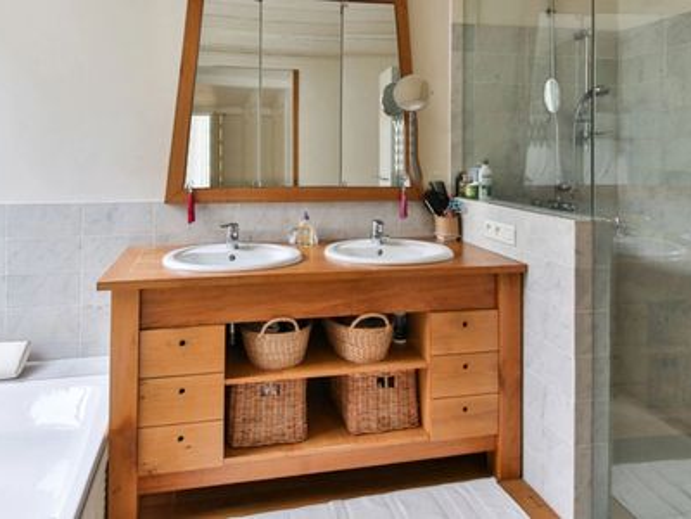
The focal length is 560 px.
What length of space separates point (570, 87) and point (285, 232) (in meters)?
1.24

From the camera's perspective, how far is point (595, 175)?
202 cm

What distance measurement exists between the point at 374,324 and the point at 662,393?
92 centimetres

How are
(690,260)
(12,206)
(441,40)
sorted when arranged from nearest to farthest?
(690,260), (12,206), (441,40)

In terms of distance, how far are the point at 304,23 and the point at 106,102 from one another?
0.86 metres

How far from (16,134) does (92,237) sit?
0.48 m

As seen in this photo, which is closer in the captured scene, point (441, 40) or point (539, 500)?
point (539, 500)

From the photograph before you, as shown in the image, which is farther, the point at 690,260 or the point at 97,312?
the point at 97,312

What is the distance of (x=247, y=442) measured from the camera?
73.6 inches

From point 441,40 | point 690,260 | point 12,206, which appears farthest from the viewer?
point 441,40

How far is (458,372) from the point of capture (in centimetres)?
199

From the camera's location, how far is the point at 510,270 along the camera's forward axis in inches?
77.8

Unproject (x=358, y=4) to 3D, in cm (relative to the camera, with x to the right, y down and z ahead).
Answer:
(5, -108, 238)

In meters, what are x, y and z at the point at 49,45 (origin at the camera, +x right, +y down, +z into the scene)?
(-1.14, -0.82, 2.08)

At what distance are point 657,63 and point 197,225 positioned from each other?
1770 millimetres

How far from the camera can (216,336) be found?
1.74 meters

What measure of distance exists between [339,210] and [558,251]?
0.94 metres

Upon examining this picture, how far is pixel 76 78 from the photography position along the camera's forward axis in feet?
6.92

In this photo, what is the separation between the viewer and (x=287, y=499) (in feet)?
6.23

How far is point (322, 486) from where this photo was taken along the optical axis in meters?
1.98

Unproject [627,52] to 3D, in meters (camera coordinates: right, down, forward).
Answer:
(0.97, -0.71, 2.02)

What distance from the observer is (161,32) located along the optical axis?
2174 mm

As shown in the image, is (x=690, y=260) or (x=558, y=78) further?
(x=558, y=78)
